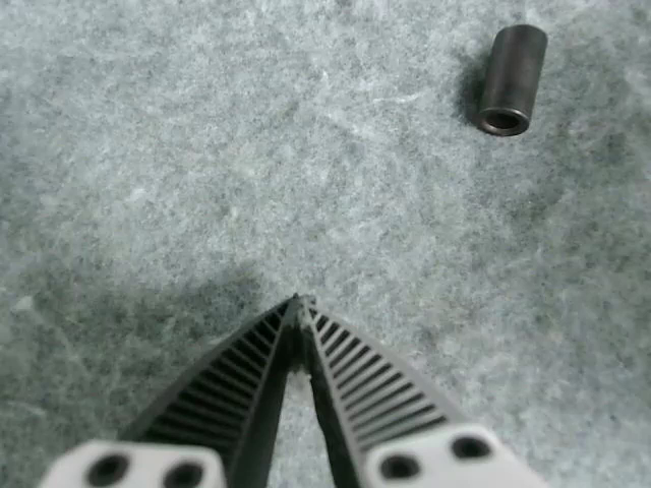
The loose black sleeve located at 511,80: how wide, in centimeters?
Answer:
1.7
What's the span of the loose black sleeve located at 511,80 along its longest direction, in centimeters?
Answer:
3.7
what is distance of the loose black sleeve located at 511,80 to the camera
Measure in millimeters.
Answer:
151
